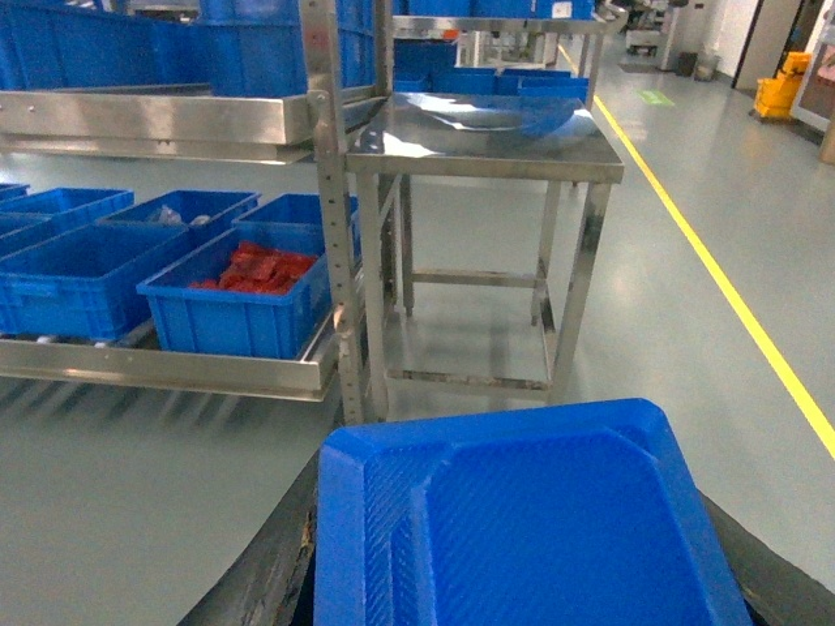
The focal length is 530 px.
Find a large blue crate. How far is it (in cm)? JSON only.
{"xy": [561, 514], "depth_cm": 6.4}
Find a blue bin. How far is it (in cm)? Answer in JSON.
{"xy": [198, 320], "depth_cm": 115.7}
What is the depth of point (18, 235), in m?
1.494
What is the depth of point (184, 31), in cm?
139.2
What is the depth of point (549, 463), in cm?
6.7
